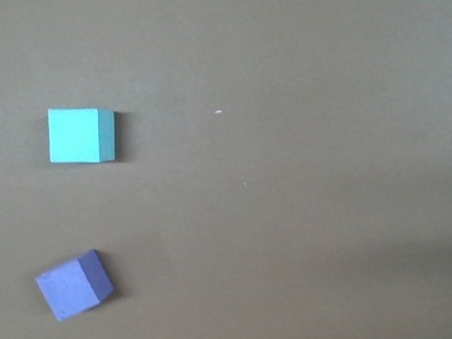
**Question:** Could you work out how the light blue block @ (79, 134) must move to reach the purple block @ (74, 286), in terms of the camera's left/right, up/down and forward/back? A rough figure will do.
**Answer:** left by 16 mm, down by 174 mm, forward by 42 mm

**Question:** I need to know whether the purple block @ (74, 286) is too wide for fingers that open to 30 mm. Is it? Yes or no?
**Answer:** yes

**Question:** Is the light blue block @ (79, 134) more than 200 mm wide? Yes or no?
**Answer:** no

